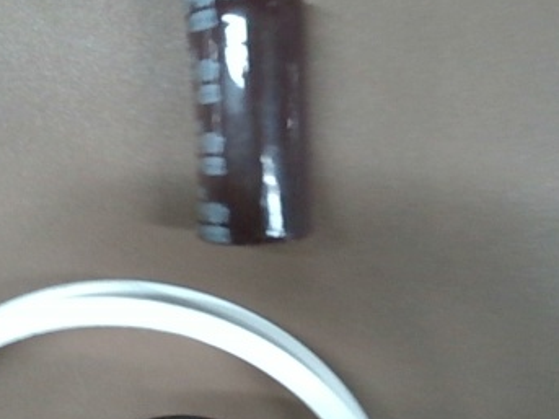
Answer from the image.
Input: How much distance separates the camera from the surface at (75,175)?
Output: 17.3 centimeters
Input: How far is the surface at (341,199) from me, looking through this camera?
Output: 17.8 centimeters
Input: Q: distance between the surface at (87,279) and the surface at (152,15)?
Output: 7.4 centimeters
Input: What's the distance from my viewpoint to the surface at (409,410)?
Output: 18.5 centimeters
